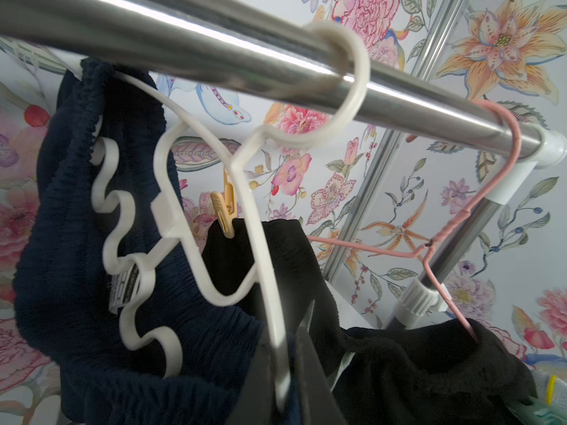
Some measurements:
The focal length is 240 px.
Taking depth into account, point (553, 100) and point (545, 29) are 4.8 in apart.
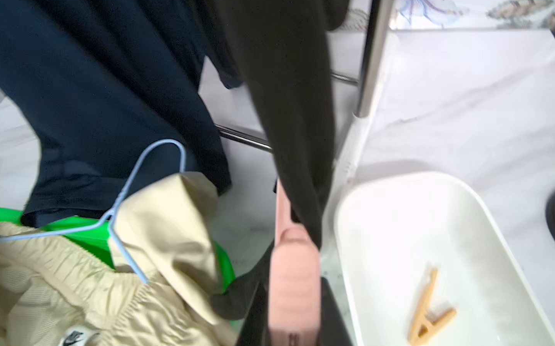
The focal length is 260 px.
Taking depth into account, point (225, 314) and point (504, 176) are 15.3 in apart.
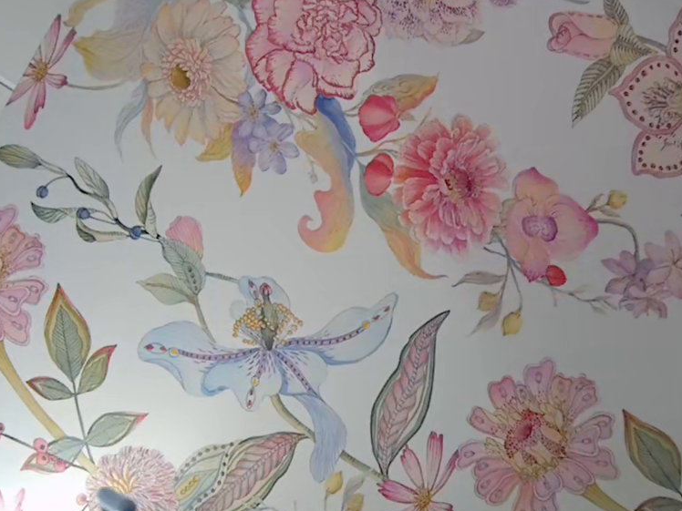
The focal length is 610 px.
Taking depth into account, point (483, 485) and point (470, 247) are 8.7 in apart.
